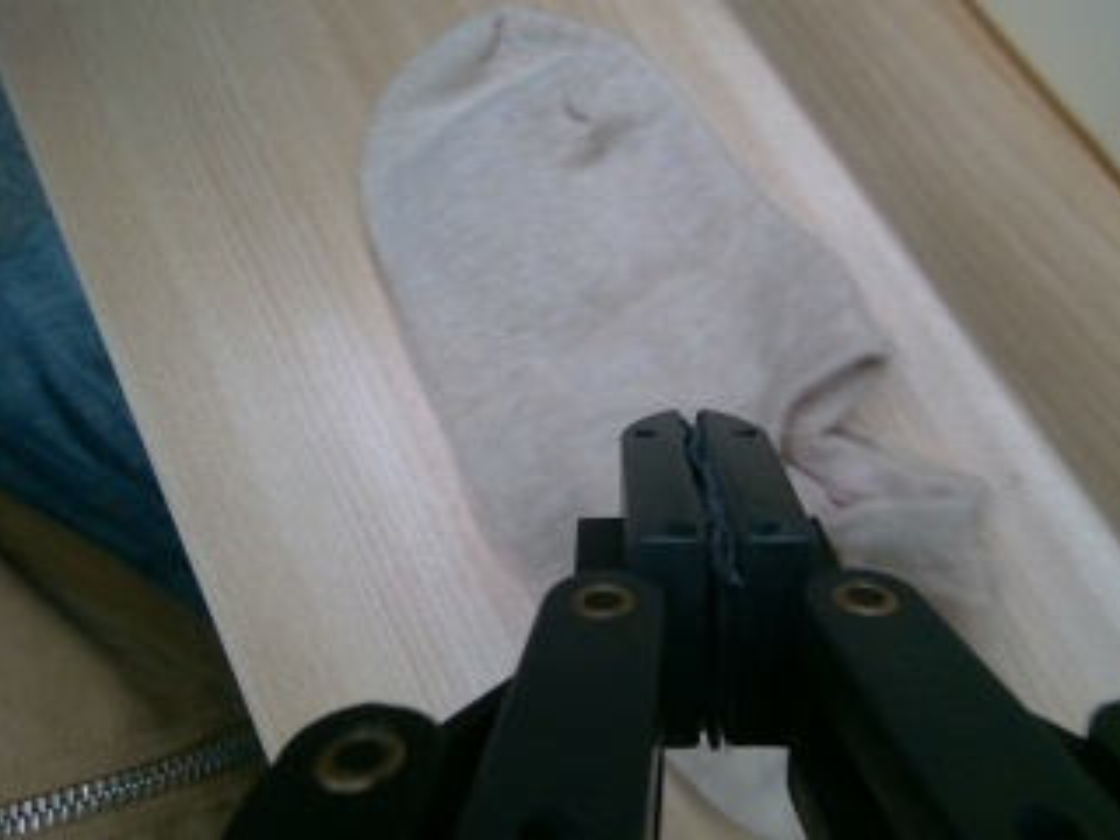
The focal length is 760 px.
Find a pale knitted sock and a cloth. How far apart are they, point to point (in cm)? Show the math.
Pale knitted sock: pixel (614, 288), depth ≈ 16.7 cm
Cloth: pixel (1, 376), depth ≈ 26.0 cm
Difference across the image ≈ 21.3 cm
Depth difference = 26.0 - 16.7 = 9.3 cm
Total distance = √(difference across the image² + depth difference²) = √(21.3² + 9.3²) = 23.2 cm
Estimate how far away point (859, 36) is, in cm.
17.3
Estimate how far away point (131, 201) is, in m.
0.188
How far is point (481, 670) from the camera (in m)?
0.155
